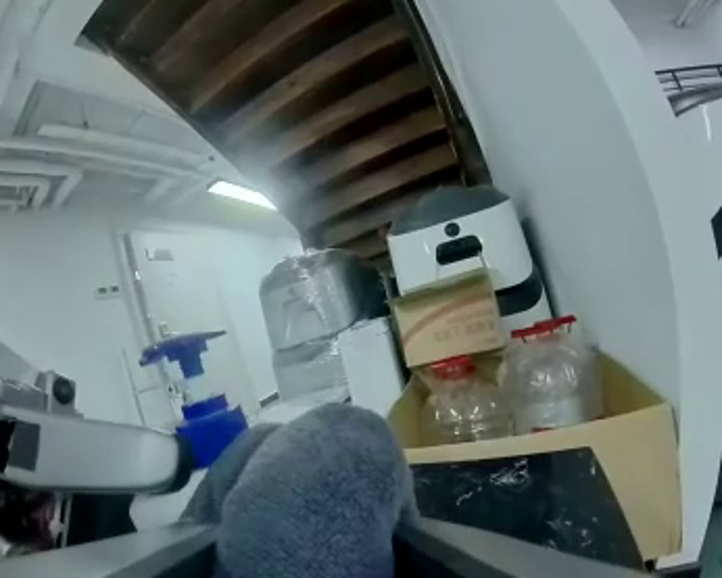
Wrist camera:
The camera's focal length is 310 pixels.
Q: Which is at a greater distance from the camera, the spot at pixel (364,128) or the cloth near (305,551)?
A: spot at pixel (364,128)
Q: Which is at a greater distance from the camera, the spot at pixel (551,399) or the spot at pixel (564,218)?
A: spot at pixel (564,218)
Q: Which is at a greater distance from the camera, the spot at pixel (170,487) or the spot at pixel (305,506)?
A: spot at pixel (170,487)
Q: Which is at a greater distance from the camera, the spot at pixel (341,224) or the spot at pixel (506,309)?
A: spot at pixel (341,224)
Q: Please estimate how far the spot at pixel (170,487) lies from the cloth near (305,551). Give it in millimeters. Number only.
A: 76
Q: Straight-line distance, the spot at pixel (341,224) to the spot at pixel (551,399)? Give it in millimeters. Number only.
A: 1978
